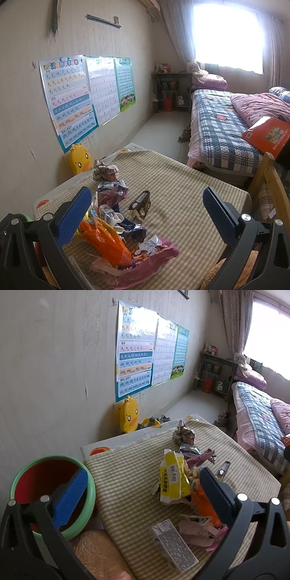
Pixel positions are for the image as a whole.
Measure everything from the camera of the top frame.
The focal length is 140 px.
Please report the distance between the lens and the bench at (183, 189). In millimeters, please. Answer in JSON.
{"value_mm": 388}
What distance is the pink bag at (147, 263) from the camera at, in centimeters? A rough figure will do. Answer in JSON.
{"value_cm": 18}
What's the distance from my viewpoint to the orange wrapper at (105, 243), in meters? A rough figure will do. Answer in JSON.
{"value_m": 0.18}
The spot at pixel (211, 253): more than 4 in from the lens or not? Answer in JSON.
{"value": true}
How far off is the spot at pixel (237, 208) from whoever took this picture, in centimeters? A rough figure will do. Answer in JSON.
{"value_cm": 29}
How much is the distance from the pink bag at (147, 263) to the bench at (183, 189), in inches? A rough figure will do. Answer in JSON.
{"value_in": 10}
